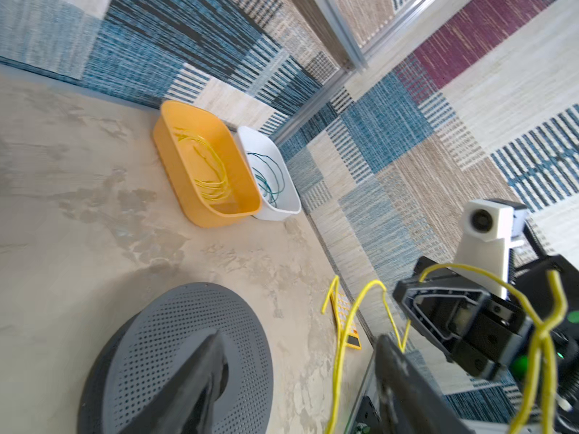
the grey perforated spool seen at column 195, row 309 offset from the jaw tips along pointing direction:
0.16 m
the grey perforated spool seen at column 195, row 309 lateral displacement from the gripper axis:
left 0.13 m
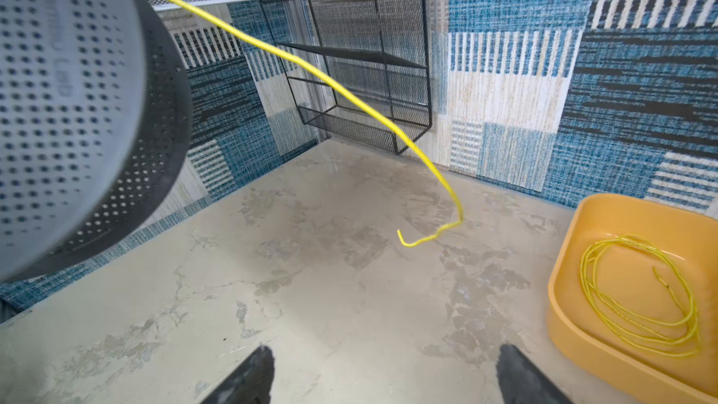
the yellow bin seen at column 649, row 376 offset from the jaw tips along pointing direction:
0.08 m
the yellow bin seen at column 649, row 376 lateral displacement from the gripper axis:
right 0.22 m
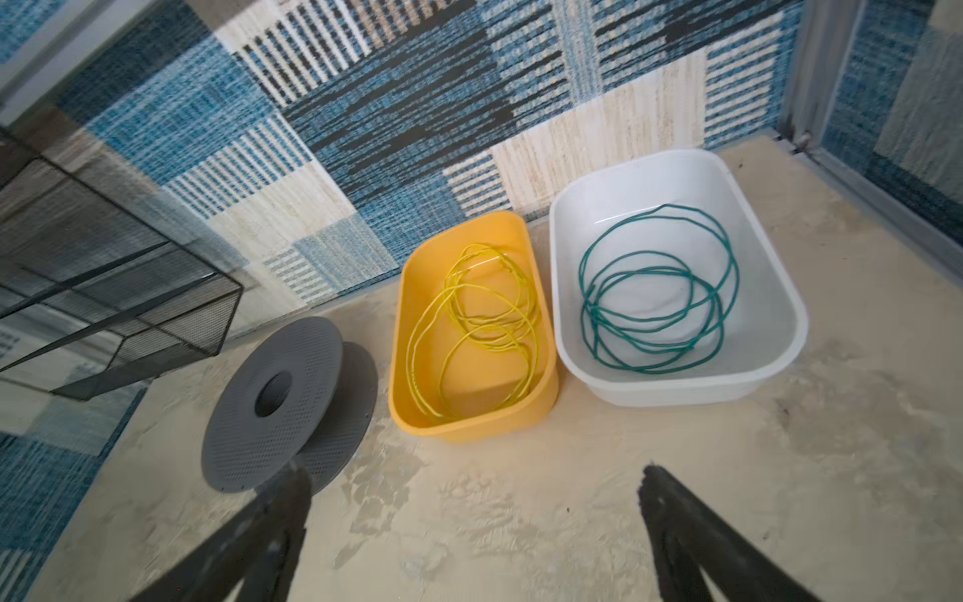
the grey spool seen at column 279, row 392 offset from the jaw tips along pointing direction:
0.26 m
the yellow bin seen at column 483, row 374 lateral displacement from the gripper axis:
right 0.01 m
